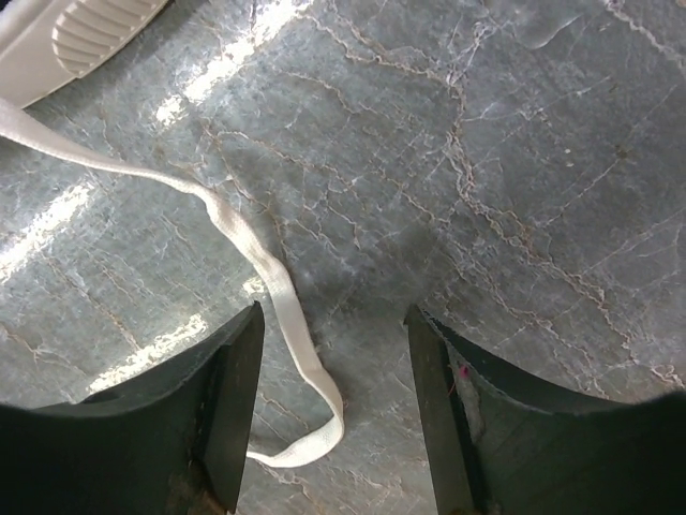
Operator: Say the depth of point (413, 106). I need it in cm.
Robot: 12.7 centimeters
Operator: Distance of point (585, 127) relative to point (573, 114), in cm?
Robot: 0.5 centimeters
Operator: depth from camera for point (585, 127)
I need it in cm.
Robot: 12.1 centimeters
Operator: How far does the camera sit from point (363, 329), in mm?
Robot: 158 millimeters
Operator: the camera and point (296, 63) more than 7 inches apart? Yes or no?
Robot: no
